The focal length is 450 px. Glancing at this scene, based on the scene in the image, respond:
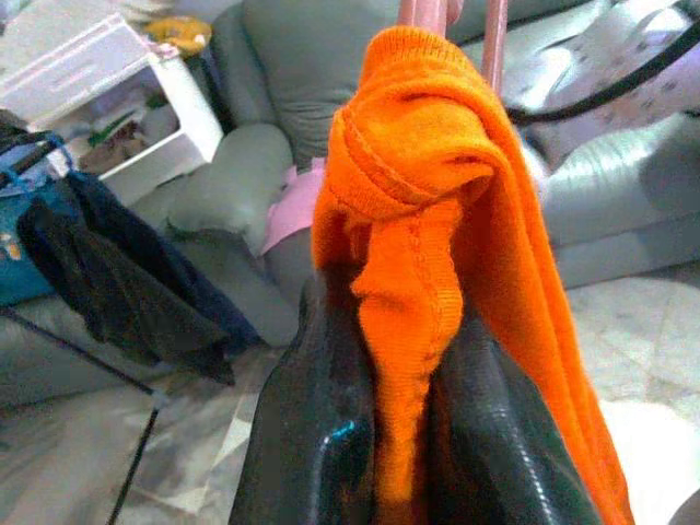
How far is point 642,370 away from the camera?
3.262ft

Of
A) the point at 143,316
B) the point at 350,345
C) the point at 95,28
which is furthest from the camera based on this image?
the point at 95,28

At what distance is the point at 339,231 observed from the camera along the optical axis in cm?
8.1

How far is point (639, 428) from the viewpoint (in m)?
0.912

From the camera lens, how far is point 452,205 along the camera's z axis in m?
0.066

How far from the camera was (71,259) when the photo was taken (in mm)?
782

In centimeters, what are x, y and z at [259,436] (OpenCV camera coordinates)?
(-1.3, 2.3, 5.8)

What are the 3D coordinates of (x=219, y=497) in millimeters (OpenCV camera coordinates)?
(-318, 554, 1027)

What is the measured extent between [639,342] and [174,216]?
115.3 cm

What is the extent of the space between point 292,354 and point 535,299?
1.97 inches

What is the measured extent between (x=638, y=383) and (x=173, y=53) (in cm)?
145.6

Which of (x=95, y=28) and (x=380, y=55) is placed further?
(x=95, y=28)

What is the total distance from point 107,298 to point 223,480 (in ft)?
1.804

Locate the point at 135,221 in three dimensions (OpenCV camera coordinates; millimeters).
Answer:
(-422, -77, 842)

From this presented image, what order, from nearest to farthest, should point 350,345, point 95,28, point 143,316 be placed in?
point 350,345 → point 143,316 → point 95,28

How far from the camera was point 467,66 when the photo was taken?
7.2 cm

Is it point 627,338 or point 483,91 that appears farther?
point 627,338

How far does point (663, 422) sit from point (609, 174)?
0.534m

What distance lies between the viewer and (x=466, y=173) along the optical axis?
2.51 inches

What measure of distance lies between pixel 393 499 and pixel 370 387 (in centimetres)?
1.7

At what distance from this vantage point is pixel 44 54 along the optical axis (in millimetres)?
1054

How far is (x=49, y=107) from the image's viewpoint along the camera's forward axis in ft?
3.678

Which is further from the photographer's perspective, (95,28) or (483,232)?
(95,28)
